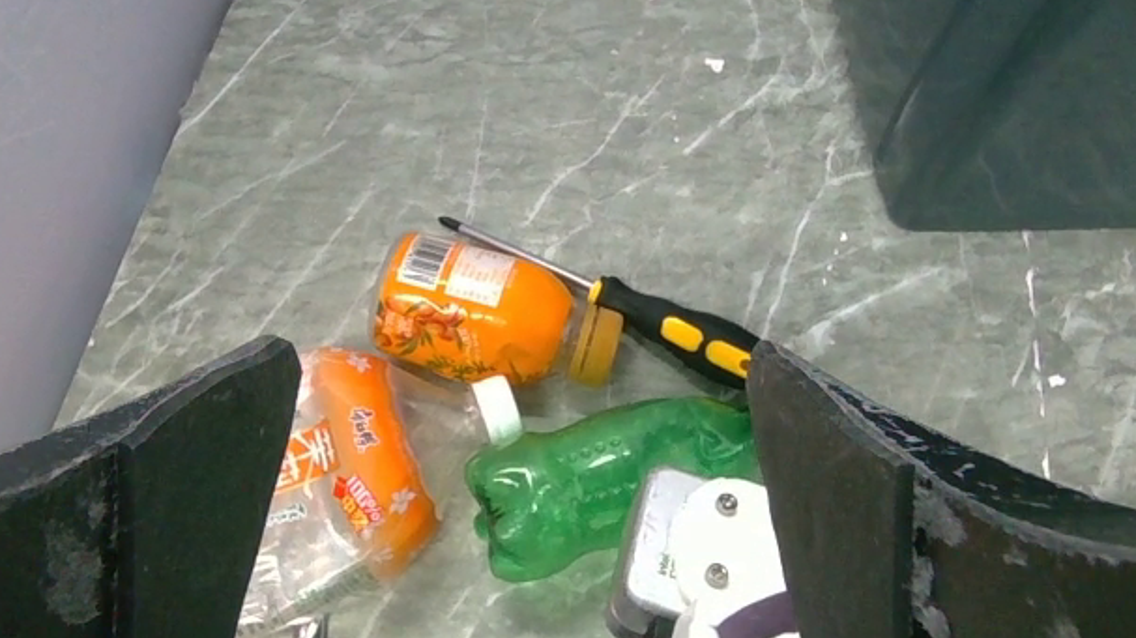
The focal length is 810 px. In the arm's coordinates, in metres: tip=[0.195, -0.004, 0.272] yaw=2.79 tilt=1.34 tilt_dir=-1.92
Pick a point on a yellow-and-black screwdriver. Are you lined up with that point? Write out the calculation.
Yellow-and-black screwdriver: pixel (702, 337)
Going straight down, the gripper lands at: (539, 518)
Error right in the image ≈ 0.079 m
Error up in the image ≈ 0.092 m
Image right, in the arm's axes = (cos(yaw), sin(yaw)) = (cos(2.79), sin(2.79)) = (-0.939, 0.344)
Image up, in the arm's axes = (-sin(yaw), cos(yaw)) = (-0.344, -0.939)
Move = error right × image right + error up × image up = 0.079 × (-0.939, 0.344) + 0.092 × (-0.344, -0.939) = (-0.106, -0.059) m
Target = tip + move = (0.195, -0.004) + (-0.106, -0.059) = (0.089, -0.063) m
Distance to move = √((-0.106)² + (-0.059)²) = 0.121 m
Lined up (within 0.02 m)? 0.121 ≥ 0.02, so no
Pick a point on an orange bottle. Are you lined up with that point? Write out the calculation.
Orange bottle: pixel (476, 319)
Going straight down, the gripper lands at: (539, 518)
Error right in the image ≈ -0.031 m
Error up in the image ≈ 0.091 m
Image right, in the arm's axes = (cos(yaw), sin(yaw)) = (cos(2.79), sin(2.79)) = (-0.939, 0.344)
Image up, in the arm's axes = (-sin(yaw), cos(yaw)) = (-0.344, -0.939)
Move = error right × image right + error up × image up = -0.031 × (-0.939, 0.344) + 0.091 × (-0.344, -0.939) = (-0.002, -0.096) m
Target = tip + move = (0.195, -0.004) + (-0.002, -0.096) = (0.193, -0.100) m
Distance to move = √((-0.002)² + (-0.096)²) = 0.096 m
Lined up (within 0.02 m)? 0.096 ≥ 0.02, so no
